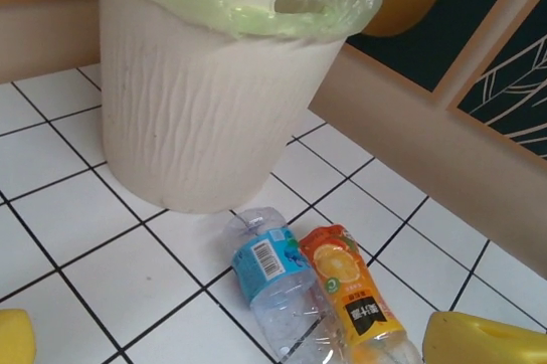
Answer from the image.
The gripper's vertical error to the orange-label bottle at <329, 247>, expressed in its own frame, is 16.4 centimeters down.
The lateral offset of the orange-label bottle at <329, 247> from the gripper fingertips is 10.4 centimeters to the right.
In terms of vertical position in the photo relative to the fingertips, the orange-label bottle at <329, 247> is further up.
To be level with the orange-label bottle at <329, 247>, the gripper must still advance 26.5 centimeters.
